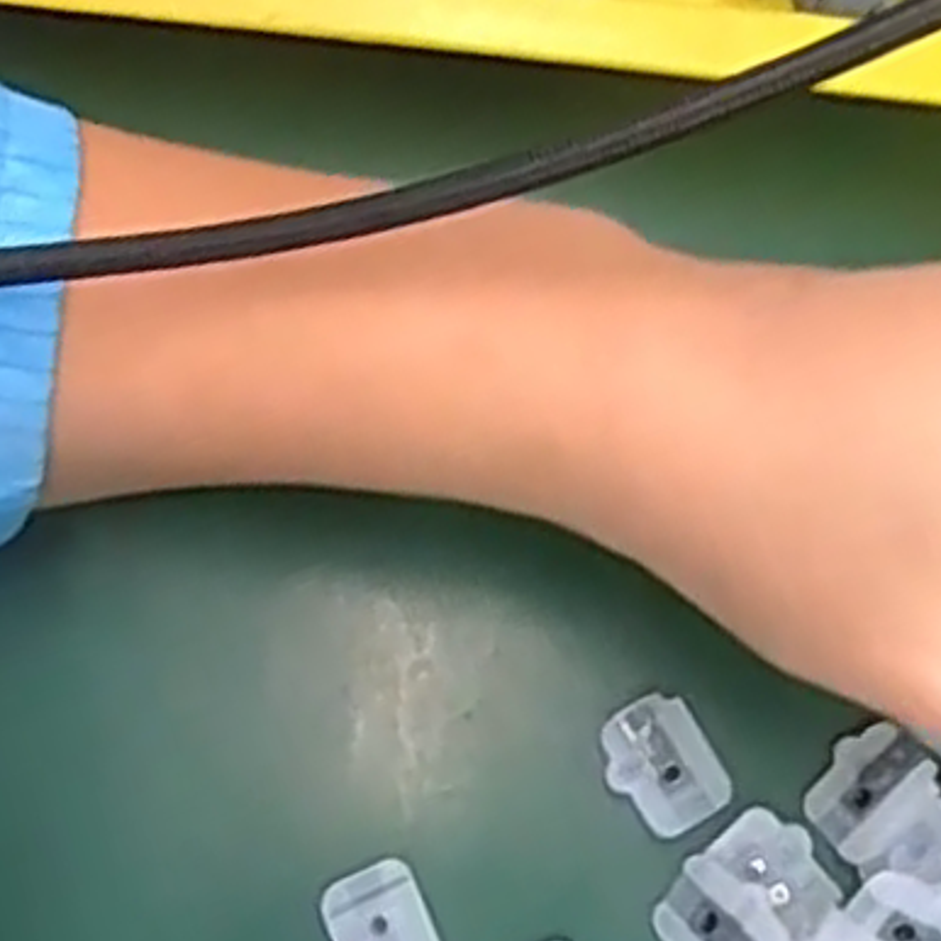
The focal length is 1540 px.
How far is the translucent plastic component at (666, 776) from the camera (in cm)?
25.9
